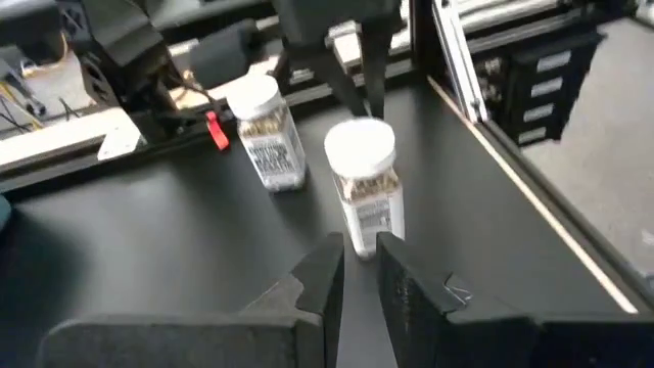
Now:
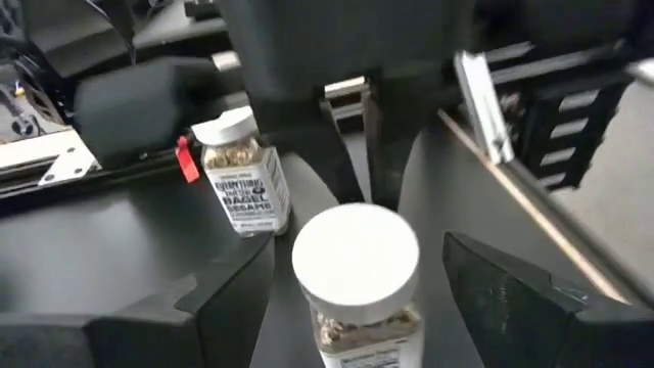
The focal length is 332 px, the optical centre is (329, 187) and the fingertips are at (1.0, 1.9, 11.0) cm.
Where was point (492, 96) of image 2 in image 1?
[470, 65]
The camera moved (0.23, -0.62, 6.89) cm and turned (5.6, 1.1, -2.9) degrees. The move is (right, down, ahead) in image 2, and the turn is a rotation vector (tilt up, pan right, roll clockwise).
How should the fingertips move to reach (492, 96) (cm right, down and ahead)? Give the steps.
Same point in image 1: (470, 65)
Lens distortion: small
Corrected for the turn = (470, 65) rotated by (-5.6, -1.1, 2.9) degrees = (464, 108)
Disparity in x = 464 − 492 = -28 px
Pixels from centre = 464 − 329 = 135 px
Depth = (focal length × move right − pixels from centre × move ahead) ÷ disparity = (332 × 0.23 − 135 × 6.89) ÷ (-28) = (76.36 − 930.15) ÷ (-28) = -853.79 ÷ (-28) = 30.5 cm
Right of the camera = (x − centre x) × depth ÷ focal length = (492 − 329) × 30.5 ÷ 332 = 15.0 cm
Down from the camera = (y − centre y) × depth ÷ focal length = (96 − 187) × 30.5 ÷ 332 = -8.4 cm
Offset = (right, down, depth) − fingertips = (15.0, -8.4, 30.5) − (1.0, 1.9, 11.0) = (14.0, -10.3, 19.5) cm
Between the fingers? no
